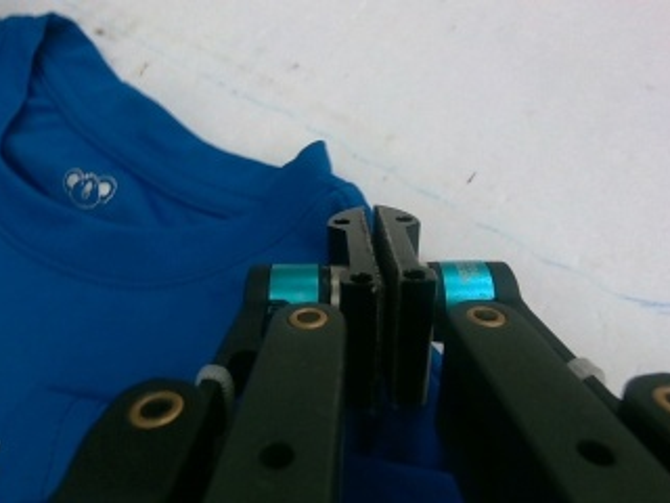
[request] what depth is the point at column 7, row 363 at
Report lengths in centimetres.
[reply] Depth: 11 cm.
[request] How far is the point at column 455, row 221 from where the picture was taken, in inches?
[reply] About 5 in.
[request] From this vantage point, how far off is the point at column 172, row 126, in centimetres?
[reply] It's 15 cm away.
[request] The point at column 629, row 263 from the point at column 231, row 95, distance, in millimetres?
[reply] Roughly 133 mm.
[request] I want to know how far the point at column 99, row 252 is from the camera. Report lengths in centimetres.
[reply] Close to 12 cm.
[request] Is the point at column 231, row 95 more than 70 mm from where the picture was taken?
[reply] yes
